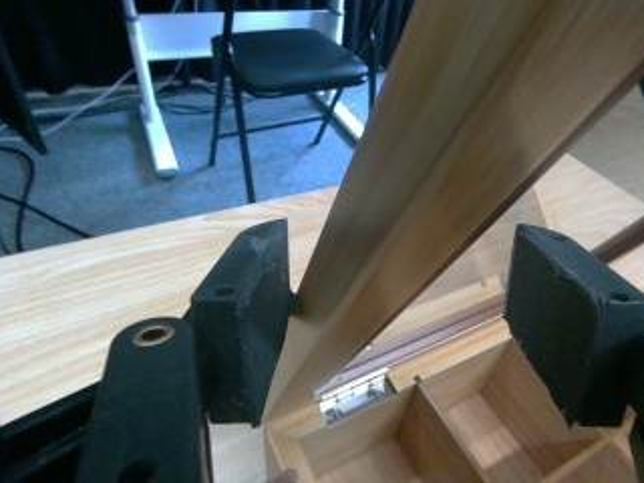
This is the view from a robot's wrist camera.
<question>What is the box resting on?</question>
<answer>It is resting on a light wood-grain tabletop.</answer>
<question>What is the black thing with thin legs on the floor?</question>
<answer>It is a chair with a black padded seat and a thin metal frame.</answer>
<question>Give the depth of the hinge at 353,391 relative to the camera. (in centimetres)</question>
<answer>Somewhere near 21.9 cm.</answer>
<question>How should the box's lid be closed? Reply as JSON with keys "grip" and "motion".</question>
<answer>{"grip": "hold the frame edge away from the hinged side", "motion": "swing it down slowly about the hinged side, without letting it drop"}</answer>
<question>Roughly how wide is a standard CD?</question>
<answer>About 12 cm across</answer>
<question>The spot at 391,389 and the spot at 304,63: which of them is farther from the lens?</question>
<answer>I think the spot at 304,63.</answer>
